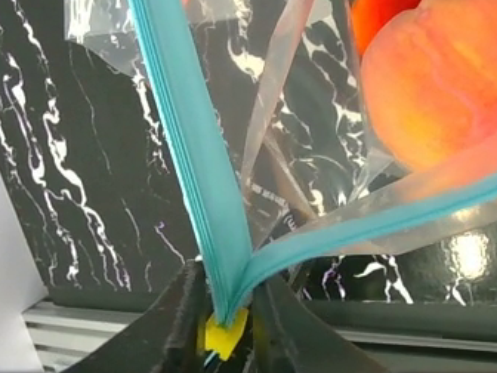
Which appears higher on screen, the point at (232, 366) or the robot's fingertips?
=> the robot's fingertips
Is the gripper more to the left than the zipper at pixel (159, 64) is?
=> nope
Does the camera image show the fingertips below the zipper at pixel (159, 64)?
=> yep
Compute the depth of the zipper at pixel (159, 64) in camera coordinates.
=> 12.5 cm
